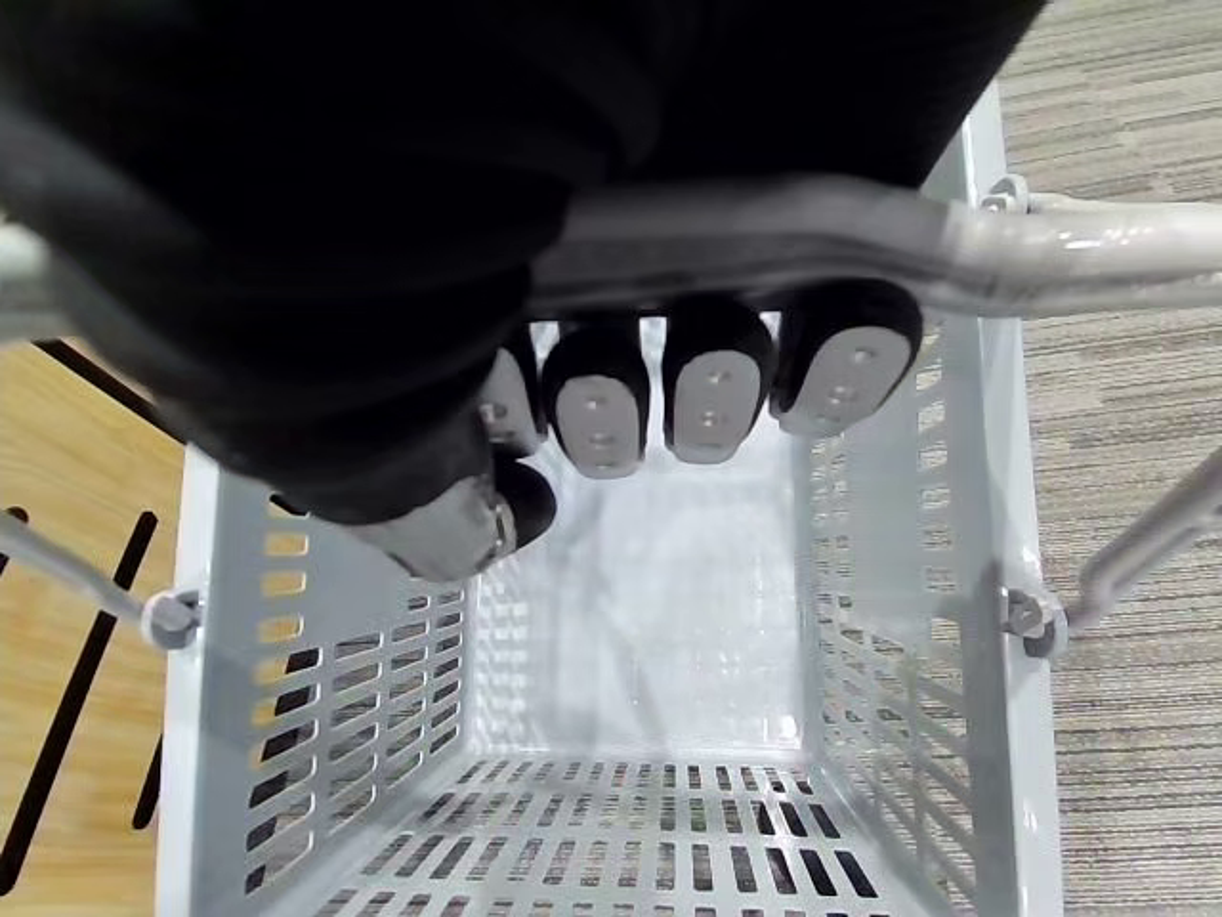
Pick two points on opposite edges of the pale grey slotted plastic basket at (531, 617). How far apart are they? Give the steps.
Physical size: about 23.6 cm
Endpoints: (205, 617), (1003, 617)
Size in the image = 1003 - 205 = 798 px
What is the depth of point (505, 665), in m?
0.362
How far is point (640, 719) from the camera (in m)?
0.346
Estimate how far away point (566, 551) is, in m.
0.369
